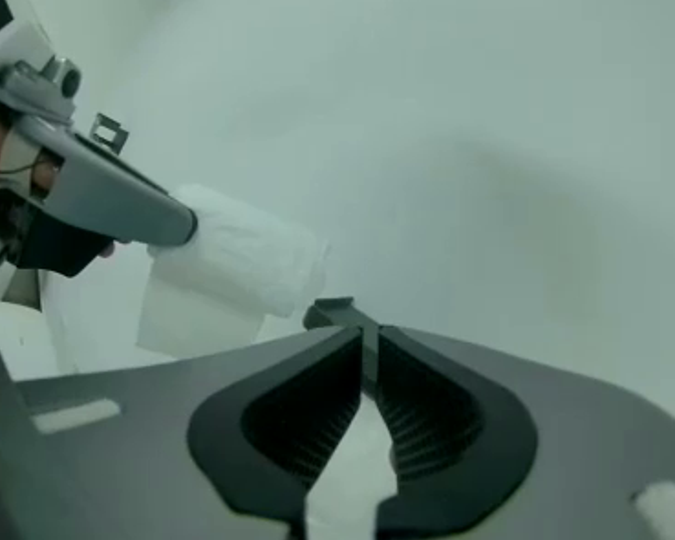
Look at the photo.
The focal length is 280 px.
Point <227, 28> is more remote from the camera than point <511, 282> by 30.4 centimetres.
Given point <183, 162> and point <385, 24>, the farther one from the lens is point <183, 162>.
Taking depth into account, point <511, 282> and point <227, 28> are 86.7 centimetres apart.
